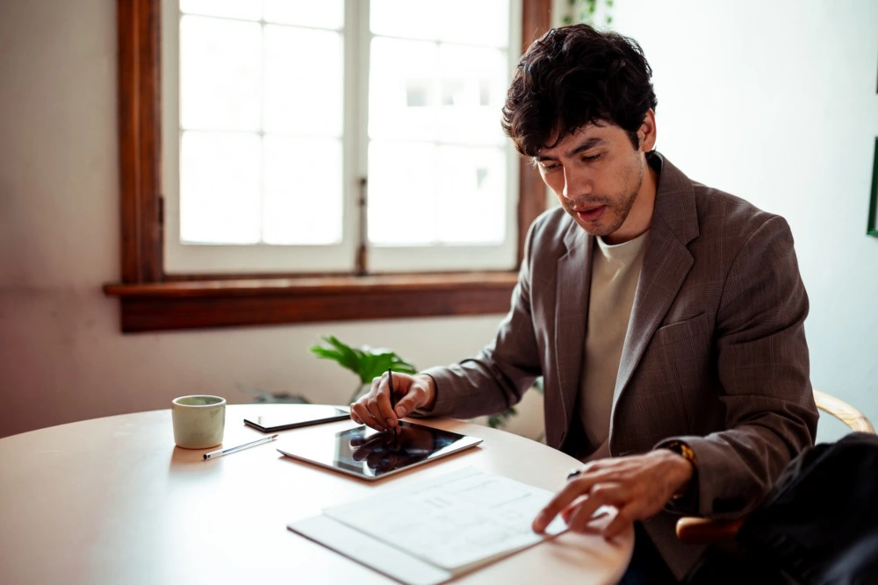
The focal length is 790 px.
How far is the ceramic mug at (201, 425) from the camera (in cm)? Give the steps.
Edges: (198, 394), (198, 449)
Physical span ≈ 8.9 cm
Apparent span = 449 − 394 = 55 px
Distance = focal length × physical span / apparent span = 790 × 8.9 / 55 = 127.8 cm
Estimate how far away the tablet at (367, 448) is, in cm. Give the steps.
Edges: (282, 454), (481, 440)
Physical span ≈ 32.4 cm
Apparent span = √((481 − 282)² + (454 − 440)²) = 199 px
Distance = focal length × physical span / apparent span = 790 × 32.4 / 199 = 128.6 cm
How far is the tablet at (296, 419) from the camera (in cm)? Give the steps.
Edges: (243, 421), (349, 411)
Physical span ≈ 20.0 cm
Apparent span = √((349 − 243)² + (421 − 411)²) = 106 px
Distance = focal length × physical span / apparent span = 790 × 20.0 / 106 = 149.1 cm
